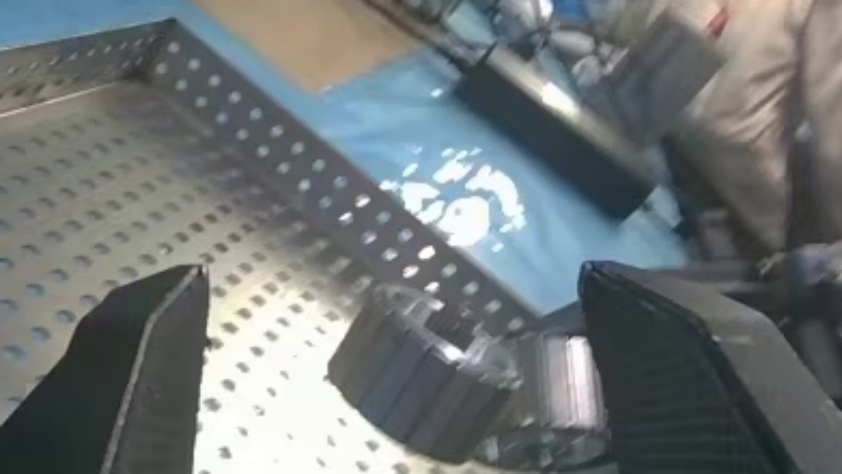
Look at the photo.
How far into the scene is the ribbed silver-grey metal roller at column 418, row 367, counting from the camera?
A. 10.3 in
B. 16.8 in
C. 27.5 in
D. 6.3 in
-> D. 6.3 in
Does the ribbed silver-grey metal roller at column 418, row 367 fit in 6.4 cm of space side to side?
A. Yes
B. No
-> A. Yes
